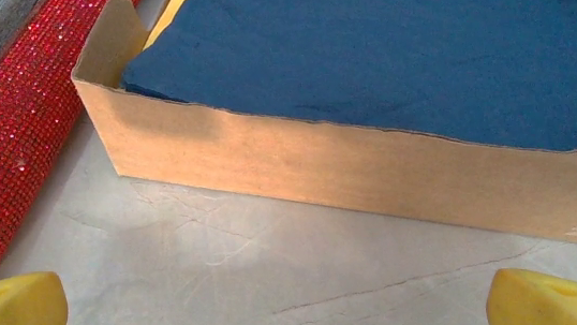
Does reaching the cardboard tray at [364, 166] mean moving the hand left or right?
right
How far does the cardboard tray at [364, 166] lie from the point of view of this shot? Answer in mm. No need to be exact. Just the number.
144
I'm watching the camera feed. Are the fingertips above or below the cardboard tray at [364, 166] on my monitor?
below
